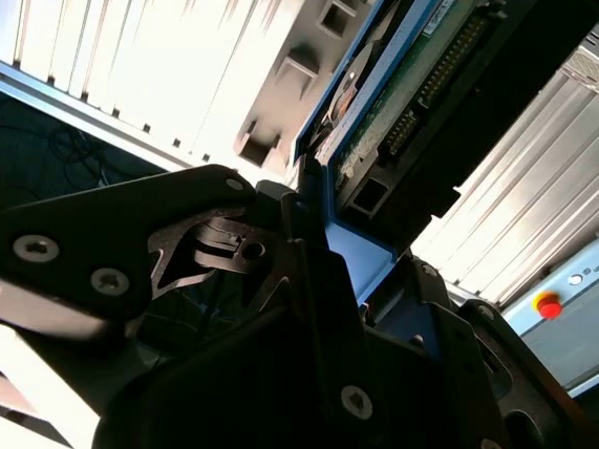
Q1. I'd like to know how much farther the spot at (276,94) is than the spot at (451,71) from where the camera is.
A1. Roughly 0.372 meters

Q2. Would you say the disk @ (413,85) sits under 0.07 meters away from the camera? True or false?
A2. False

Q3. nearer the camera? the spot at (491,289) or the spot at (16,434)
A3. The spot at (16,434)

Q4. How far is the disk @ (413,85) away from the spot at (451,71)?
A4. Roughly 0.011 meters

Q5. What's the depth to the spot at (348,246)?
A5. Roughly 0.123 meters

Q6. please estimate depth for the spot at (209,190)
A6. Roughly 0.104 meters

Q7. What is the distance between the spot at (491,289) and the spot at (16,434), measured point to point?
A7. Roughly 0.606 meters

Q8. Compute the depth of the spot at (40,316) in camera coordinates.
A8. Roughly 0.066 meters

